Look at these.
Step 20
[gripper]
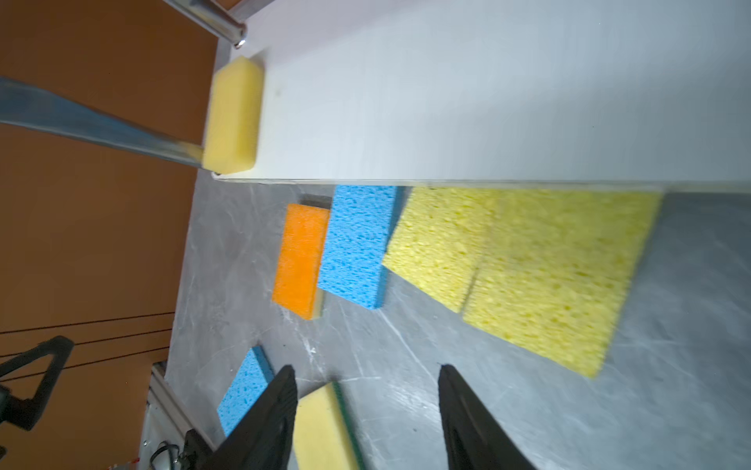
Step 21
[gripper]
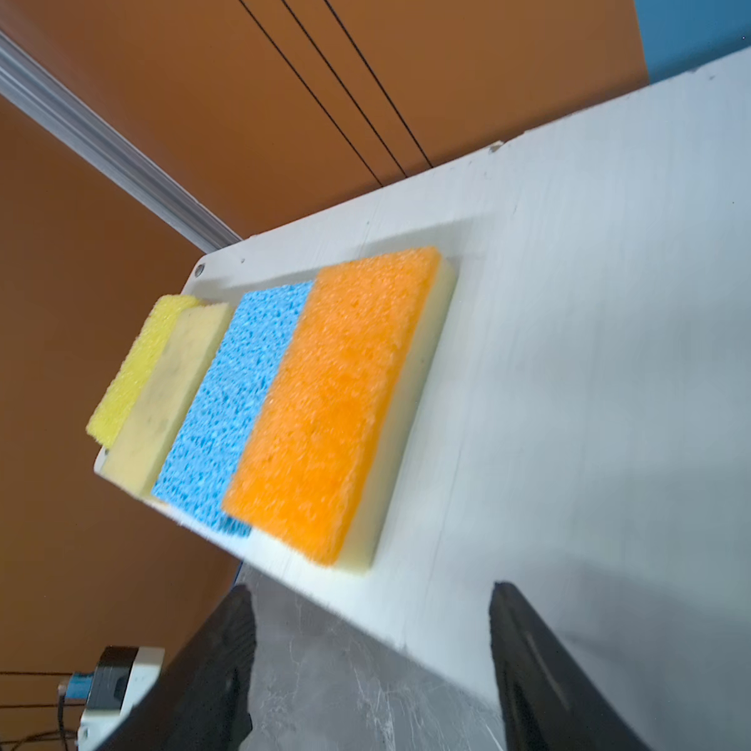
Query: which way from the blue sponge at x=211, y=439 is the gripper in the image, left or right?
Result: right
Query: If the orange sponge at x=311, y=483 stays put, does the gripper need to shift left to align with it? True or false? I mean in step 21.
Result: True
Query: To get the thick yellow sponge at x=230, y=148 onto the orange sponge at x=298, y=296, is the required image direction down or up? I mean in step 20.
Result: down
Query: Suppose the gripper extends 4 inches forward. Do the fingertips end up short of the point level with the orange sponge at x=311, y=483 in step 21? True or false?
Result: False
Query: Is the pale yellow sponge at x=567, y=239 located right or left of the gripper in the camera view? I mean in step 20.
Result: right
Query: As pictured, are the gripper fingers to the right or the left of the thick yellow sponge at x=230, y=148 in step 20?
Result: right
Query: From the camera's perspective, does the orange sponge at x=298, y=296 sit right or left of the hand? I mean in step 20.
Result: left
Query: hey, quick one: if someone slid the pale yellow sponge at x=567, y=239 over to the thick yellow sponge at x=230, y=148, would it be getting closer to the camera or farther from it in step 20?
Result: farther
